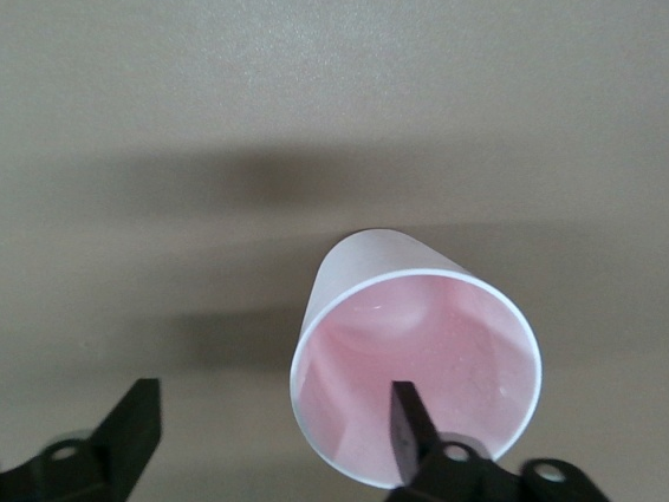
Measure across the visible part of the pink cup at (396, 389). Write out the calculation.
True size ~ 7.4 cm
Edges: (346, 474), (467, 273)
Apparent size = sqrt((467 - 346)**2 + (474 - 273)**2) = 235 px
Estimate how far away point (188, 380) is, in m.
0.225
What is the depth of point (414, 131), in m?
0.195
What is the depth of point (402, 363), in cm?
20.5
